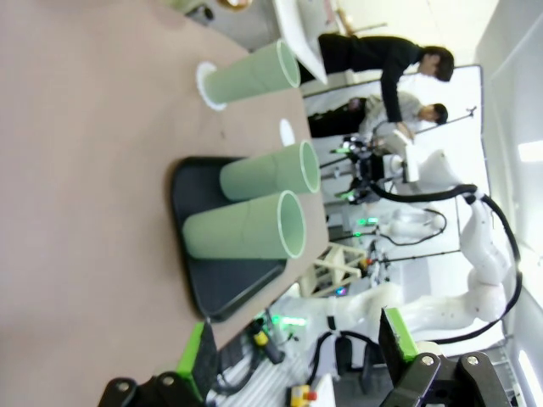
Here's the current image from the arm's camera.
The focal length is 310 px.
- Is the point at (496, 69) more remote from the camera than the point at (117, 78)? Write 1 for yes and 0 for no.
- 1
- Depth of the point at (361, 45) minus depth of the point at (281, 68) in meters? Use a full sentence.
- The point at (361, 45) is farther from the camera than the point at (281, 68) by 1.21 m.
- What distance is there between the point at (281, 68) and the point at (361, 45) in meters? Use a full sentence.
- The straight-line distance between the point at (281, 68) and the point at (361, 45) is 1.53 m.
- I'd like the distance from the camera to the point at (463, 145). In meters, please. Use a full sentence.
- The point at (463, 145) sits 3.07 m from the camera.
- How far is the point at (463, 145) away from the point at (496, 69) in meters? Use a full sentence.
- Measured in 3D, the distance from the point at (463, 145) to the point at (496, 69) is 1.35 m.
